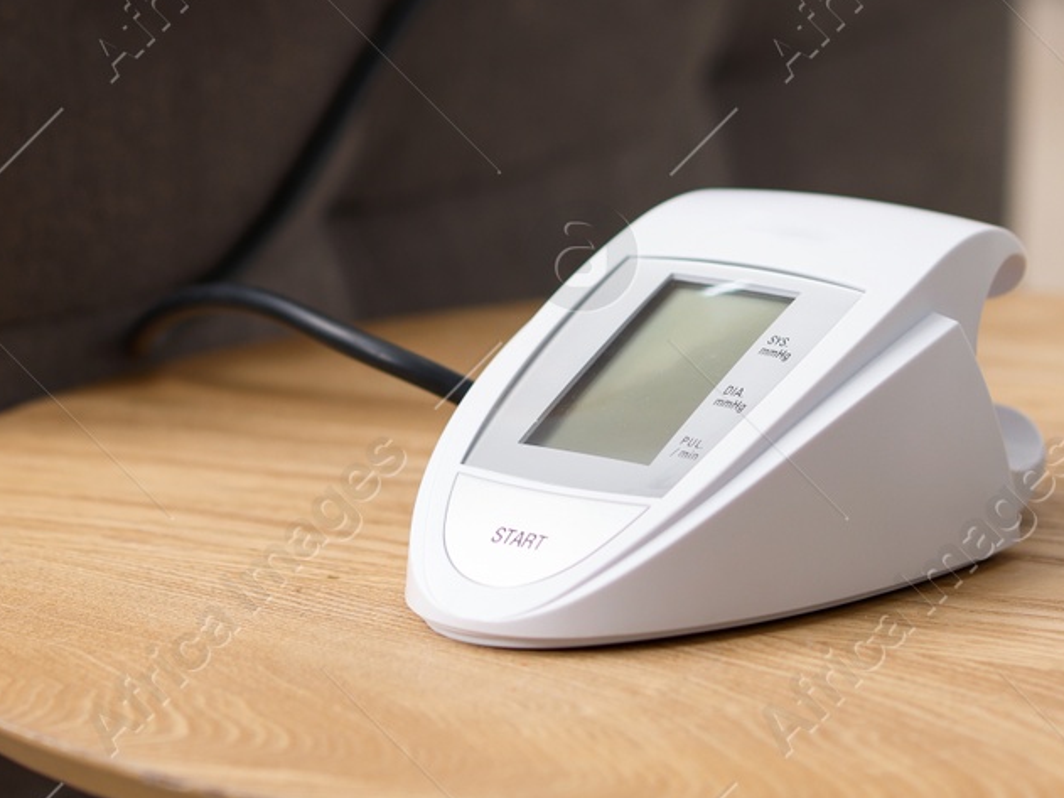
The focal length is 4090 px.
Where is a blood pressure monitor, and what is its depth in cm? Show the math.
Pixel: (730, 427)
Edges: (407, 557), (1022, 275)
Size in pixels = sqrt((1022 - 407)^2 + (557 - 275)^2) = 677 px
Real size ≈ 15.6 cm
Distance from the camera = focal length * real size / size in pixels = 4090 * 15.6 / 677 = 94.2 cm
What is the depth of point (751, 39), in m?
1.439
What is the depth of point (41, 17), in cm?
112.9
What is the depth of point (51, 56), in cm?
113.1
